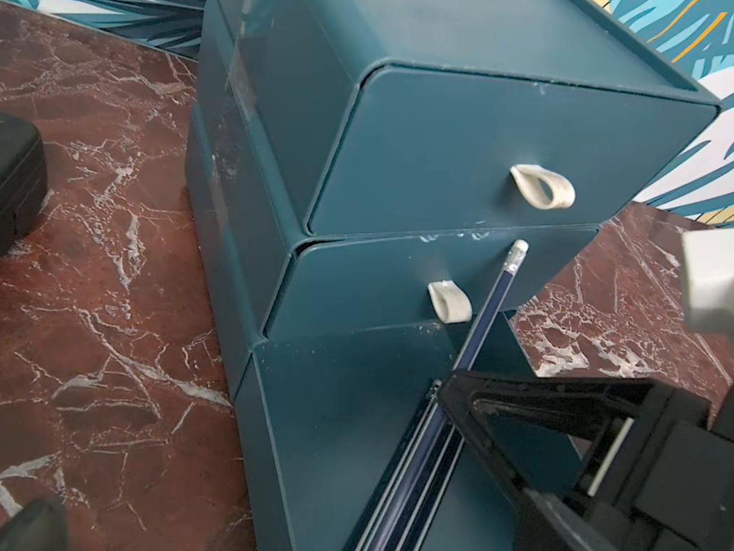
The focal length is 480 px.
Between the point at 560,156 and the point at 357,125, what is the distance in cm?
10.4

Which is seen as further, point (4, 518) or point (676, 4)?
point (676, 4)

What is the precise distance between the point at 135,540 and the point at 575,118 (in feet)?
0.896

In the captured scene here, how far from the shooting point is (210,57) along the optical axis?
0.909 ft

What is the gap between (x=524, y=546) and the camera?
0.333ft

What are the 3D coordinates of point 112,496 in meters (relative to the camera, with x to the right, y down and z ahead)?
(-0.135, 0.109, 0.240)

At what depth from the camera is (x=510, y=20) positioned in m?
0.207

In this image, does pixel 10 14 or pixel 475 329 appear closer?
pixel 475 329

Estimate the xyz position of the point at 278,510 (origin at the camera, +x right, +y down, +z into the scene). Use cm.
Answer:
(-4.2, 10.0, 22.0)

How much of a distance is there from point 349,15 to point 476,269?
150 millimetres

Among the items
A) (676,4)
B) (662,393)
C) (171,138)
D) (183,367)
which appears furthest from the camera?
(676,4)

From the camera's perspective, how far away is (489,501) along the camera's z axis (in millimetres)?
332

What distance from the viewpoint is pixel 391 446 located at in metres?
0.322

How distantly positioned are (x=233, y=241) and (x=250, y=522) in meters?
0.146

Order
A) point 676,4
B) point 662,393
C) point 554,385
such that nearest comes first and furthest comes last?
point 662,393, point 554,385, point 676,4

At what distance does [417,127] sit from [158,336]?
0.729 feet

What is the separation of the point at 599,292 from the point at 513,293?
257mm

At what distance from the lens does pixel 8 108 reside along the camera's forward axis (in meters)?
0.358

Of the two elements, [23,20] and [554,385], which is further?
[23,20]

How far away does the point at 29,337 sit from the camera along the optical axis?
26.4 cm

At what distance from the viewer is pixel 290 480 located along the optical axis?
0.282m

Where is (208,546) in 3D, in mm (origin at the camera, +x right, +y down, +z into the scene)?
(-85, 133, 248)

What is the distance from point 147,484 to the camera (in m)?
0.250
